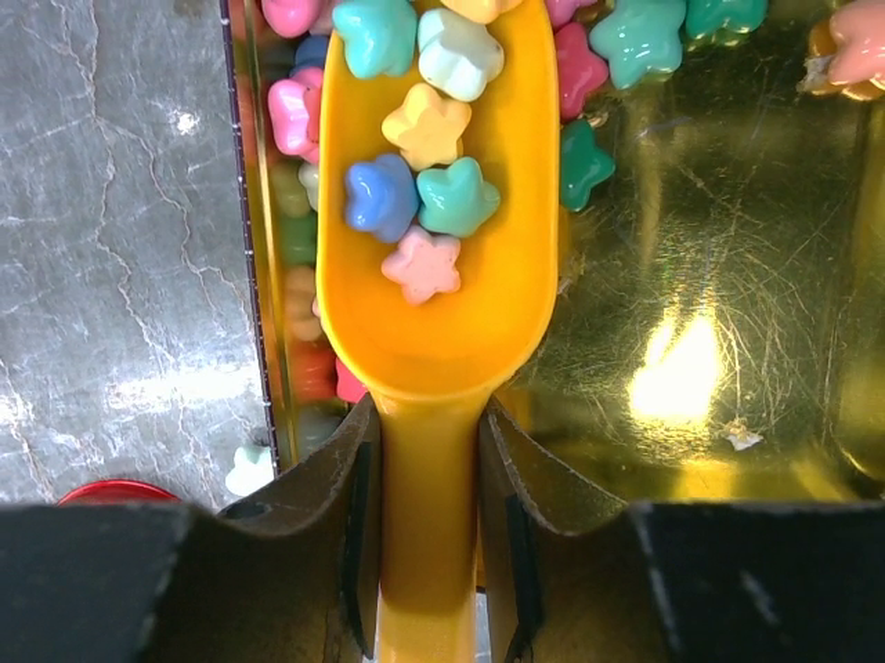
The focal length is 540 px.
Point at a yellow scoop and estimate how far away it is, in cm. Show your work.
Location: (432, 359)
Opposite edges: (325, 329), (542, 332)
Size in pixels = sqrt((542 - 325)^2 + (332 - 329)^2) = 217 px
Actual size: about 5.2 cm
Depth = focal length * actual size / size in pixels = 540 * 5.2 / 217 = 12.9 cm
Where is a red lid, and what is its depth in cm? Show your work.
Location: (115, 491)
Opposite edges: (69, 491), (168, 491)
Size in pixels = 168 - 69 = 99 px
Actual size: about 3.6 cm
Depth = focal length * actual size / size in pixels = 540 * 3.6 / 99 = 19.6 cm
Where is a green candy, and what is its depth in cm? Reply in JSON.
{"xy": [585, 166], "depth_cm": 16.0}
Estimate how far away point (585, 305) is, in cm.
19.0
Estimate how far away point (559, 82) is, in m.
0.146
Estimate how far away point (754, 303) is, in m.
0.190
